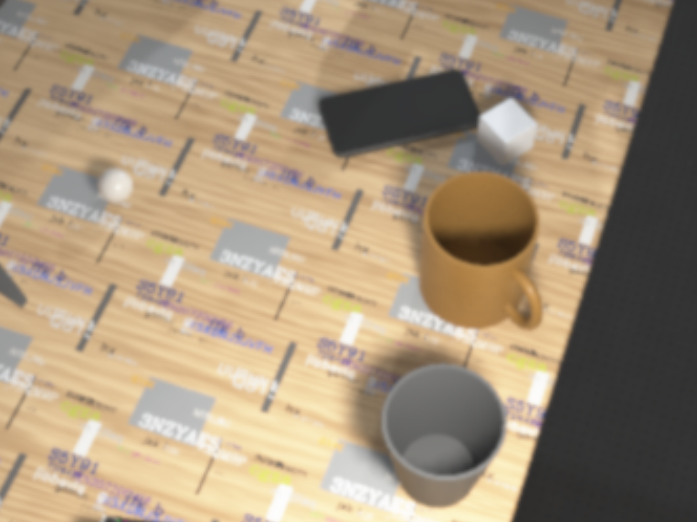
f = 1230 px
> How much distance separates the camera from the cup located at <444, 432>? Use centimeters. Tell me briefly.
About 96.9 centimeters from the camera.
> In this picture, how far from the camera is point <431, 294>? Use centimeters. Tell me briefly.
Approximately 101.2 centimeters.
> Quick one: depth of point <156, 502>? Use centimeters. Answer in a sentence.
That's 95.0 centimeters.
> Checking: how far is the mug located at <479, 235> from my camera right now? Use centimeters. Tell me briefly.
Maybe 106.2 centimeters.
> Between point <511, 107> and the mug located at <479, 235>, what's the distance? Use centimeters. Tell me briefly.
12.5 centimeters or so.
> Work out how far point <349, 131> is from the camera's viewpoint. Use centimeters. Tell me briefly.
112.1 centimeters or so.
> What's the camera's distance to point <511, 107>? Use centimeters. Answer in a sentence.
That's 109.8 centimeters.
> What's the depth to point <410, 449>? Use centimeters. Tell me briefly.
Maybe 96.6 centimeters.
